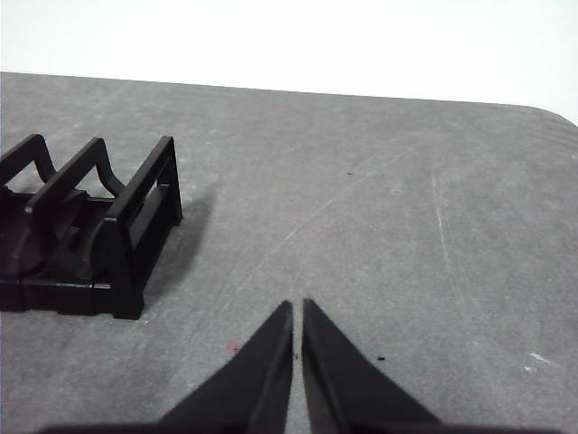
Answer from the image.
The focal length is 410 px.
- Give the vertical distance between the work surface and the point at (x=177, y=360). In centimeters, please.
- About 0.0 cm.
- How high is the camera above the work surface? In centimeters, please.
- About 21.0 cm.
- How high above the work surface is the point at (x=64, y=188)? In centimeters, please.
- About 6.7 cm.
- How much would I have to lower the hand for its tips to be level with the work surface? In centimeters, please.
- About 11.7 cm.
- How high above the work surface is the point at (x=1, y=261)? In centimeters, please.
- About 2.6 cm.
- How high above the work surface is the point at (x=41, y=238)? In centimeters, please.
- About 5.6 cm.
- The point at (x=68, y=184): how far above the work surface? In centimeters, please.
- About 6.7 cm.
